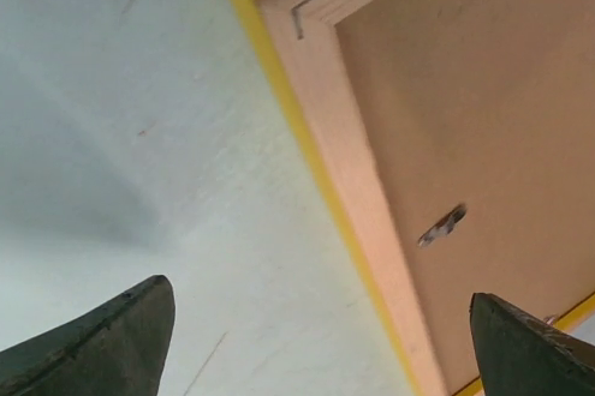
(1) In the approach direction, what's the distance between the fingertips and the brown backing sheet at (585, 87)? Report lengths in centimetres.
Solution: 10.2 centimetres.
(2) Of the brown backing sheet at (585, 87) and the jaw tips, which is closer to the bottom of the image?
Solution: The jaw tips.
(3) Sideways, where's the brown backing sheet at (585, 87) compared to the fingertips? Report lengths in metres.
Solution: 0.109 metres right.
